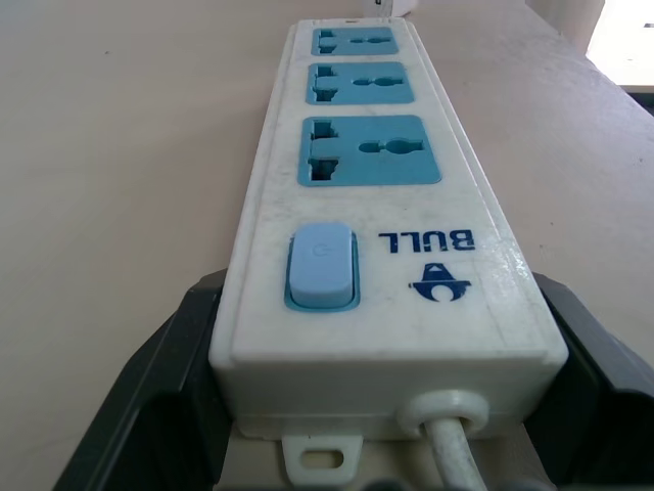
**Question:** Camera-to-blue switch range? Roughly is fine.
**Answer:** About 0.07m.

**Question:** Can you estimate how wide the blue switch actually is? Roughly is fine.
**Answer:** I'd say 0.01m.

